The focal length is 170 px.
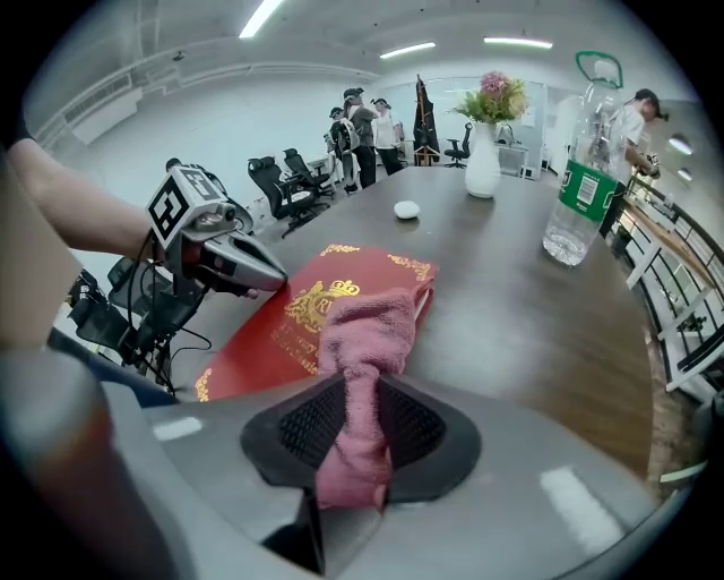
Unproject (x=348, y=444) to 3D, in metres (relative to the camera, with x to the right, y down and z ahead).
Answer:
(-0.009, 0.100, 0.089)

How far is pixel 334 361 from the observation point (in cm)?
12.0

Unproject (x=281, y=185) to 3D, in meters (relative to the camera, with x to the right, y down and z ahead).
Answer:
(-1.026, -1.329, 1.824)

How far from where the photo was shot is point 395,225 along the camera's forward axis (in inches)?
14.23

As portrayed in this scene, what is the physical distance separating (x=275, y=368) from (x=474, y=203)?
547mm

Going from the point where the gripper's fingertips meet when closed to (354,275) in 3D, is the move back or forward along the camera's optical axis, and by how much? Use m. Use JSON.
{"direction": "forward", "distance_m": 0.094}

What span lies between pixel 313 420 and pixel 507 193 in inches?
27.67

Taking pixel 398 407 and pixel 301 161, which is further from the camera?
pixel 301 161

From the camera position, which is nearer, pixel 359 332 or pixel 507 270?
pixel 359 332

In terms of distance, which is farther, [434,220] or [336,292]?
[434,220]

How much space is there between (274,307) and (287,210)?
6.968ft

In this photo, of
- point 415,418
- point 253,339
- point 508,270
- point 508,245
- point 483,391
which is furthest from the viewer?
point 508,245

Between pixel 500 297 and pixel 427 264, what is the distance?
11.7 centimetres

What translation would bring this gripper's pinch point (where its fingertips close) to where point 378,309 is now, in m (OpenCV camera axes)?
(0.019, -0.039, 0.018)

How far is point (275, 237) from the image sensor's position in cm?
233.5

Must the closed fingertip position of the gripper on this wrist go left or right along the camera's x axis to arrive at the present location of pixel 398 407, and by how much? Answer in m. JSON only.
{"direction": "right", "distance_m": 0.027}

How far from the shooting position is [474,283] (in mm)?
214

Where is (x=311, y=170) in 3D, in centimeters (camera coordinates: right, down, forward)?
(-101.0, -238.6, 289.3)

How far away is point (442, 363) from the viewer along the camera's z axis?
158 mm

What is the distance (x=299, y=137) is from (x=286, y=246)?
3.769 metres

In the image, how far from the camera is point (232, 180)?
2.110 meters

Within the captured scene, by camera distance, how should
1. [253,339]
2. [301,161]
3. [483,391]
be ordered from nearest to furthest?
[483,391] → [253,339] → [301,161]

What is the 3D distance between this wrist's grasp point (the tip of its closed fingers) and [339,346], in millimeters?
22

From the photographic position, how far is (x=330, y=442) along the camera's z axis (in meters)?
0.083

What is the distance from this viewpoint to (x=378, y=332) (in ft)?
0.389

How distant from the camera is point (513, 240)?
0.256 metres
